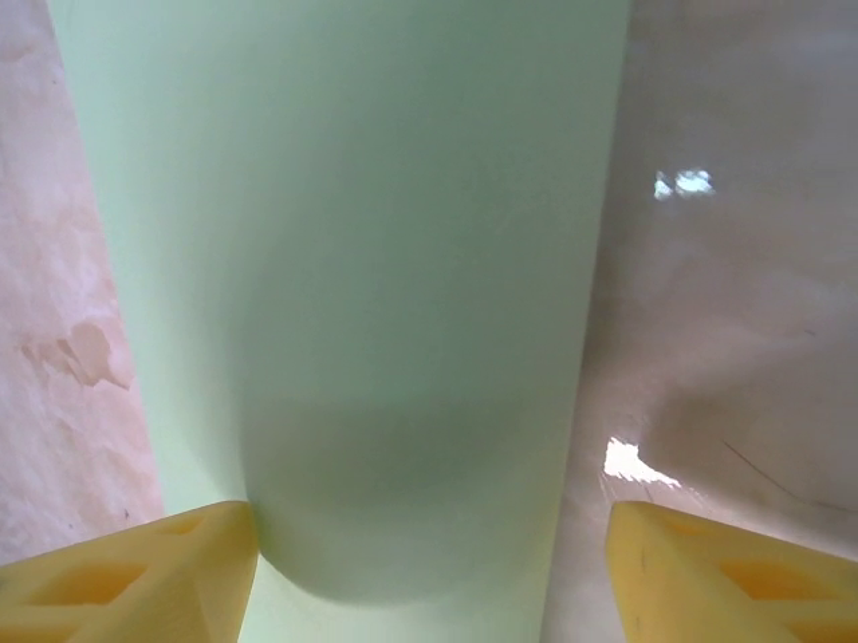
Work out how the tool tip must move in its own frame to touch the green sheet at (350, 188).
1.1cm to the left, 5.8cm up and 0.5cm forward
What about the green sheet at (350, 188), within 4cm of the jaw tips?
No
